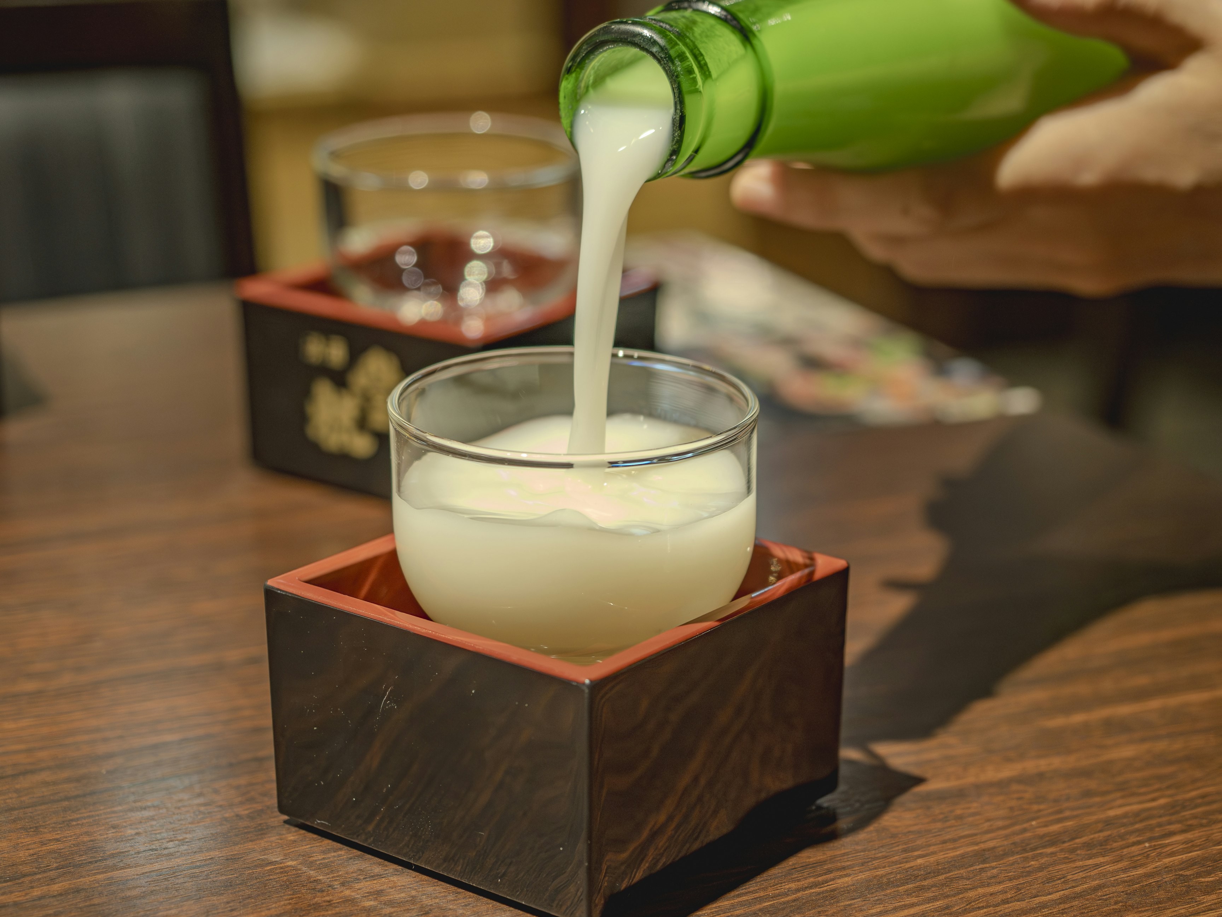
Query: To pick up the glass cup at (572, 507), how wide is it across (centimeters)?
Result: approximately 7.3 cm
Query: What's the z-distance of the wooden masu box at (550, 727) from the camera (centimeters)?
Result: approximately 42.4 cm
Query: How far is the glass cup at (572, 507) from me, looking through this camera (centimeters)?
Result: approximately 42.9 cm
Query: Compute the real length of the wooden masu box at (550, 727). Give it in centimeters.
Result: approximately 11.6 cm
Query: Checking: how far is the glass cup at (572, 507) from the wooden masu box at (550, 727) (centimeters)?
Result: approximately 4.4 cm
